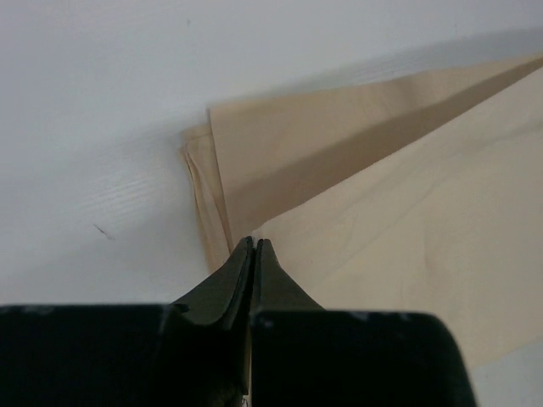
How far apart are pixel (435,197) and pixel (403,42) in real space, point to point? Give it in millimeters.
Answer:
150 millimeters
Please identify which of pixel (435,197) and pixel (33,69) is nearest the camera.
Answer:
pixel (33,69)
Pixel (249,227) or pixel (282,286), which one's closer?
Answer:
pixel (282,286)
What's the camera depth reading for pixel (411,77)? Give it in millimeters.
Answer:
316 millimeters
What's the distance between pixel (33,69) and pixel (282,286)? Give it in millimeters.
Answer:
258 millimeters
